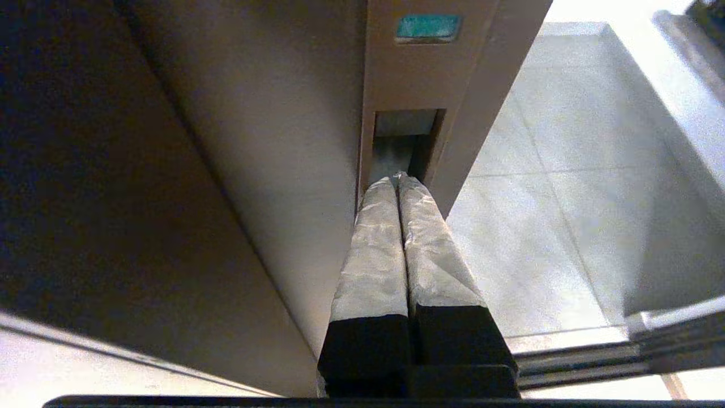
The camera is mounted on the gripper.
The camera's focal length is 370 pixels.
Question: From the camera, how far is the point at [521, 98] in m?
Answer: Close to 1.65 m.

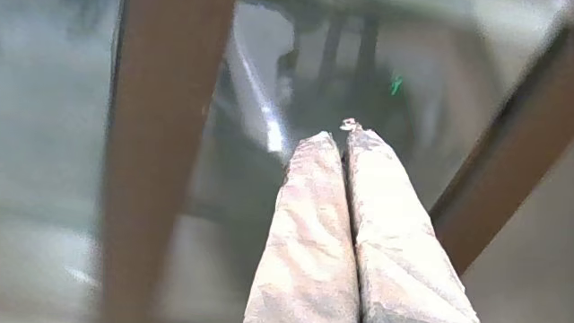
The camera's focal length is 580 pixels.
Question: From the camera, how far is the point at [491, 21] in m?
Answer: Close to 0.53 m.

